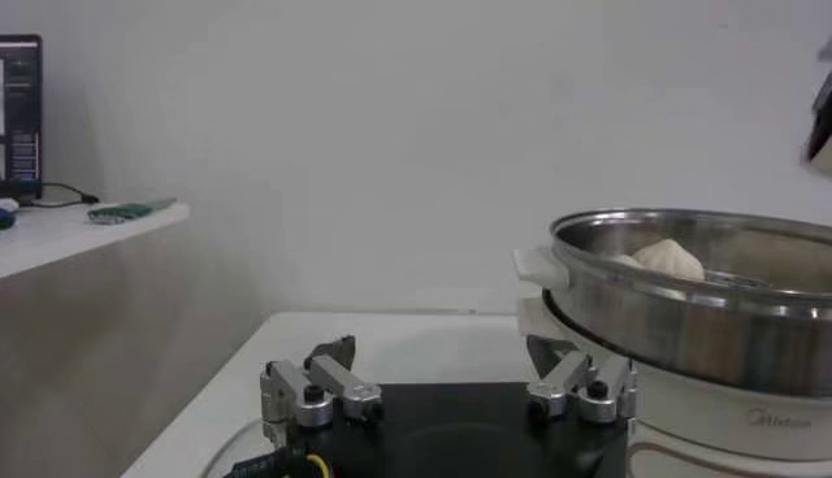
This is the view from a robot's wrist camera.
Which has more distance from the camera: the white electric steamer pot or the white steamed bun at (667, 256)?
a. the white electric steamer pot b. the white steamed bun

b. the white steamed bun

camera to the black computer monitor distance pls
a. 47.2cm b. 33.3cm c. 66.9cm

c. 66.9cm

